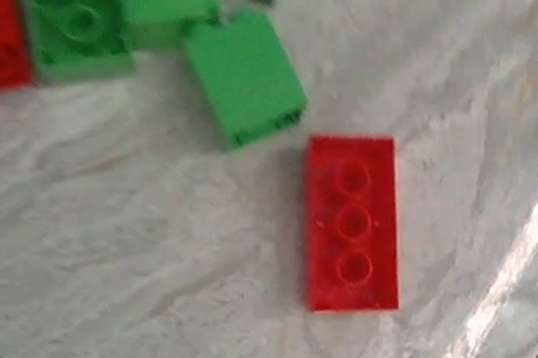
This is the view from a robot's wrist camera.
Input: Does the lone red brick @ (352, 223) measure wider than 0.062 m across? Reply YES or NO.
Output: NO
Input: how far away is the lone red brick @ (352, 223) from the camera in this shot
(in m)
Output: about 0.251 m
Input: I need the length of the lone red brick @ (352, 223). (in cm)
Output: about 6.4 cm
